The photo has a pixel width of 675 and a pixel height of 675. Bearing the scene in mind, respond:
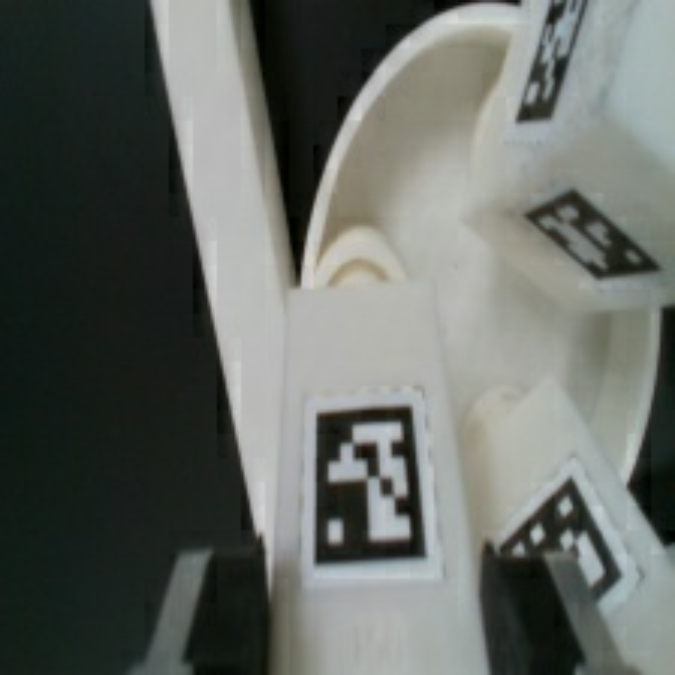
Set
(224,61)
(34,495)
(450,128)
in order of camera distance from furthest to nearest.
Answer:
1. (34,495)
2. (450,128)
3. (224,61)

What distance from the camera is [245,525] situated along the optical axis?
180 mm

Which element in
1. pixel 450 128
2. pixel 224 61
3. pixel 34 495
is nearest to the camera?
pixel 224 61

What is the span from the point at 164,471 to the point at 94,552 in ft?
0.113

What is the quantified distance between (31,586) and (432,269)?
16.9cm

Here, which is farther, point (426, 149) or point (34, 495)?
point (34, 495)

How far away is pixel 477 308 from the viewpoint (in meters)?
0.165

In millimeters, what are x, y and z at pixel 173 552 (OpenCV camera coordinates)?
(-65, 47, 183)

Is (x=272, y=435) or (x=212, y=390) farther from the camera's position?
(x=212, y=390)

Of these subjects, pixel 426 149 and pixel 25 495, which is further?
pixel 25 495

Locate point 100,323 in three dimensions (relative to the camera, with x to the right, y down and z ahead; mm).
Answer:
(-87, -2, 171)

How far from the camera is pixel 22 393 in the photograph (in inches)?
6.92

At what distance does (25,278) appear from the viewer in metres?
0.170

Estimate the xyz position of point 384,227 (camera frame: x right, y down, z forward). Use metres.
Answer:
(0.014, -0.020, 0.162)

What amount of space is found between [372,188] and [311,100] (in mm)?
26

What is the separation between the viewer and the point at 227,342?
0.453ft

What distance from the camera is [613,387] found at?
16.2 centimetres

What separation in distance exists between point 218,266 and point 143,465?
7.0cm

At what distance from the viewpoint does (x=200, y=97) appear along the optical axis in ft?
0.424

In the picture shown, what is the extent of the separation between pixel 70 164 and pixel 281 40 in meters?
0.077

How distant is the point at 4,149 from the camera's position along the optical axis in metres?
0.164

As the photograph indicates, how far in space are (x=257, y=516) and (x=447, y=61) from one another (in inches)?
3.87

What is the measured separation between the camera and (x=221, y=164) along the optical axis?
0.132 metres
